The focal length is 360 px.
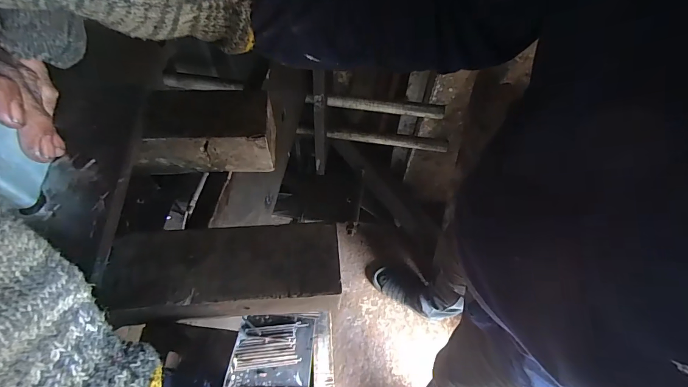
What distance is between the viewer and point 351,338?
1159 mm

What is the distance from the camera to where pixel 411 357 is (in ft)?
3.762

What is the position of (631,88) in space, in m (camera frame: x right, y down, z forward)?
(0.267, -0.098, 0.333)

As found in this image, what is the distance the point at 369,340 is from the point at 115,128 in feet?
3.519

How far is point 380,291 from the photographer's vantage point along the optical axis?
122.3 centimetres

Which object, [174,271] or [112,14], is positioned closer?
[112,14]

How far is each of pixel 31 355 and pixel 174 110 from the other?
20.4 centimetres

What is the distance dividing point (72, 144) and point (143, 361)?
18.1 cm

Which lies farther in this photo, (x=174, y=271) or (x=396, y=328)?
(x=396, y=328)

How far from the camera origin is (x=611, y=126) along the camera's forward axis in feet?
1.143

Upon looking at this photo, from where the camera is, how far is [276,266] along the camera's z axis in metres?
0.222

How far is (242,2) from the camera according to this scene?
222 millimetres

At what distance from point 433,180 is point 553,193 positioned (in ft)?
2.728

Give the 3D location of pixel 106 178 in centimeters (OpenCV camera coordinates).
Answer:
(-15.8, -1.0, 23.8)

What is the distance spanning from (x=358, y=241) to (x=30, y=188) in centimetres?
113.9

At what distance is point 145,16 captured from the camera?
0.194 metres

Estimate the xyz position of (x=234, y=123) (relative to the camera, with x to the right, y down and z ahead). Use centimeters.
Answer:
(-8.3, -5.3, 27.2)

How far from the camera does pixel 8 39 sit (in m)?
0.184

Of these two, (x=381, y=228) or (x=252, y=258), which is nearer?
(x=252, y=258)

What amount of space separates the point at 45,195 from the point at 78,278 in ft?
0.411

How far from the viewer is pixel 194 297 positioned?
21.1 centimetres

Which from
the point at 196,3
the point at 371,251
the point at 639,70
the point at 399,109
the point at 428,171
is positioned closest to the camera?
the point at 196,3

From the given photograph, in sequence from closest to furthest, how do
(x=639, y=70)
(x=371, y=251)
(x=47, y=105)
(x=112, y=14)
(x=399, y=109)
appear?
(x=112, y=14) < (x=47, y=105) < (x=639, y=70) < (x=399, y=109) < (x=371, y=251)
